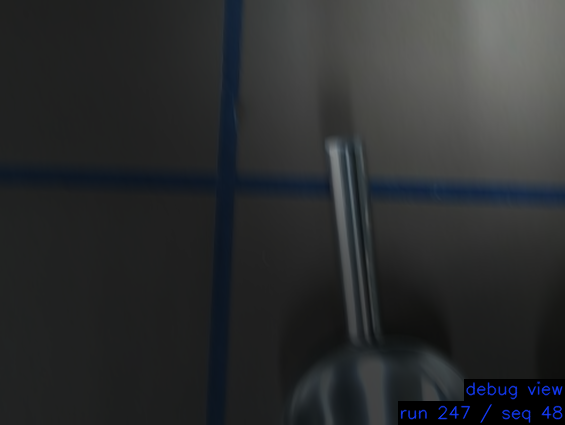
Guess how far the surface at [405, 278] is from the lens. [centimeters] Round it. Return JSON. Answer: {"value_cm": 29}
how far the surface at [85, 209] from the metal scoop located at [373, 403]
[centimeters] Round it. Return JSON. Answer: {"value_cm": 18}
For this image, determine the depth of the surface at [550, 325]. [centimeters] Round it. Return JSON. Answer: {"value_cm": 30}
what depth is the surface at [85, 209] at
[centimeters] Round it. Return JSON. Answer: {"value_cm": 29}
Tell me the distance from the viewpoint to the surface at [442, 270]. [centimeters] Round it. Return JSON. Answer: {"value_cm": 29}
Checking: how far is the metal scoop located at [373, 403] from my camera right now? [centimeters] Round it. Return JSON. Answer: {"value_cm": 26}
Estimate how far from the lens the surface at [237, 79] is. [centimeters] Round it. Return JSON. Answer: {"value_cm": 29}
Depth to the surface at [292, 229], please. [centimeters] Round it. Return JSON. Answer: {"value_cm": 29}
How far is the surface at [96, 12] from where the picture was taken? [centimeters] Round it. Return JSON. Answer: {"value_cm": 29}
